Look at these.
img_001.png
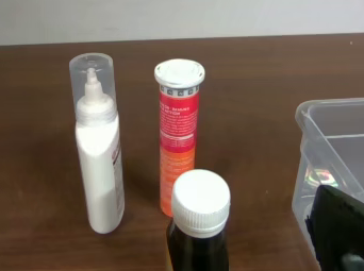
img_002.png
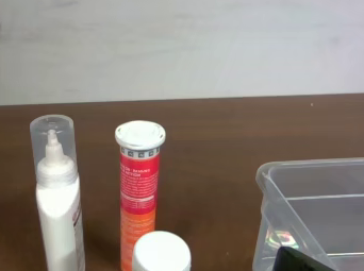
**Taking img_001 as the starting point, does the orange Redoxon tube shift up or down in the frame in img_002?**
down

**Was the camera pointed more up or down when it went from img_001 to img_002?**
up

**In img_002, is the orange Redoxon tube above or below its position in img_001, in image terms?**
below

